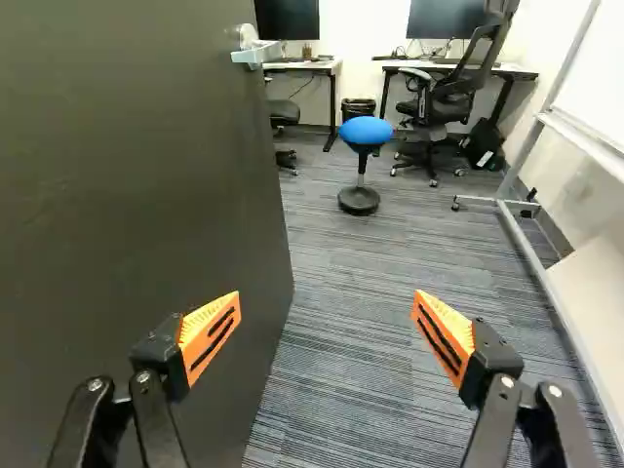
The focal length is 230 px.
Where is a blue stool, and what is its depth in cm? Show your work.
Position in the image: (365, 134)
Endpoints: (364, 214), (365, 116)
Span in the image = √((365 − 364)² + (214 − 116)²) = 98 px
Physical span ≈ 60.8 cm
Distance = focal length × physical span ÷ span in the image = 230 × 60.8 ÷ 98 = 142.7 cm
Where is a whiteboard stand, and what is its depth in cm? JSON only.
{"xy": [551, 119], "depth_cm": 114.0}
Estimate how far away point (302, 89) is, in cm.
268.2
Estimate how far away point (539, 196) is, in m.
1.624
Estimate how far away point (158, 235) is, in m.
0.332
